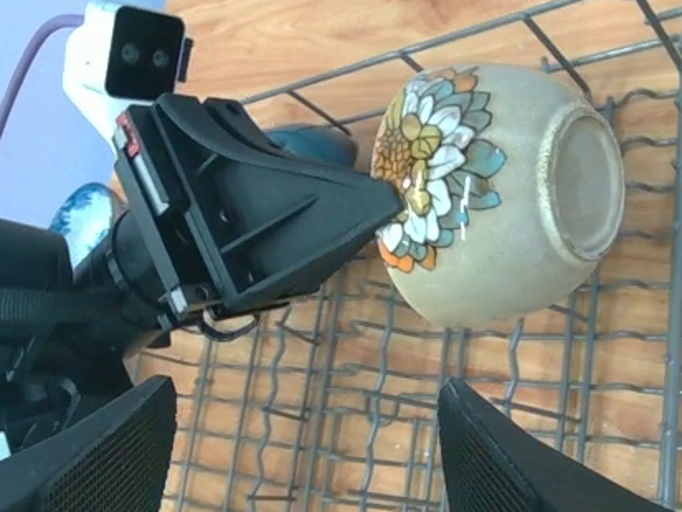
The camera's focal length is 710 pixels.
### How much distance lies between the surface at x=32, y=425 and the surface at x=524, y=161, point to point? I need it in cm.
Approx. 27.0 cm.

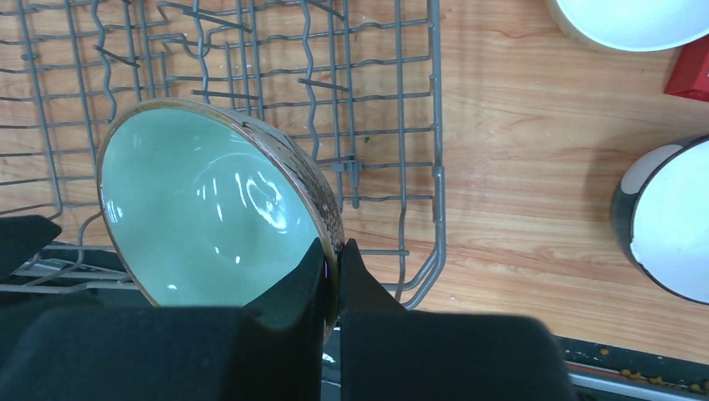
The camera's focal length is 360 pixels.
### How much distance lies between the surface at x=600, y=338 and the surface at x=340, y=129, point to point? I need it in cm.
Approx. 29.4 cm.

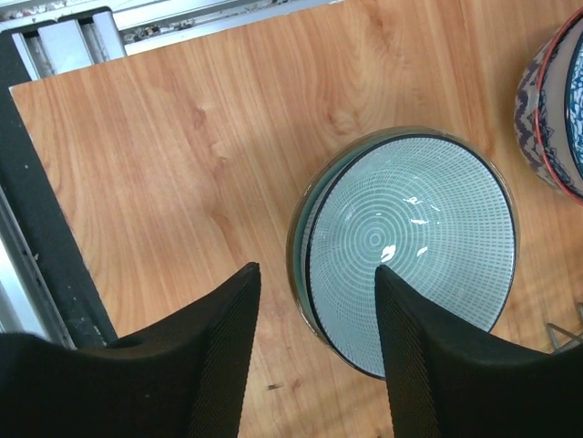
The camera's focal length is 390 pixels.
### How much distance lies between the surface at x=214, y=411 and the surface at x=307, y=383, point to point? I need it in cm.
Approx. 17.8 cm.

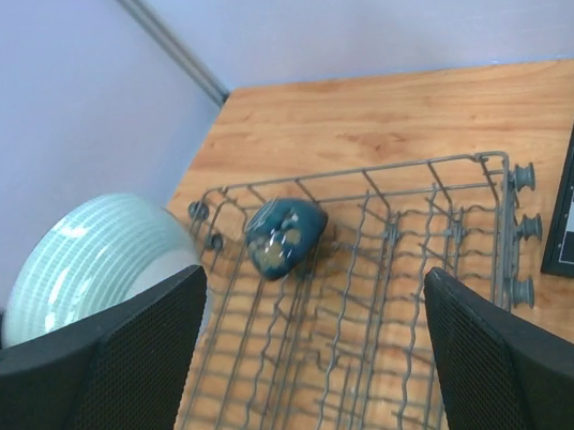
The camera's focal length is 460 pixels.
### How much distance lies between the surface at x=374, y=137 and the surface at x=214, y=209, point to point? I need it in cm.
Approx. 30.9 cm.

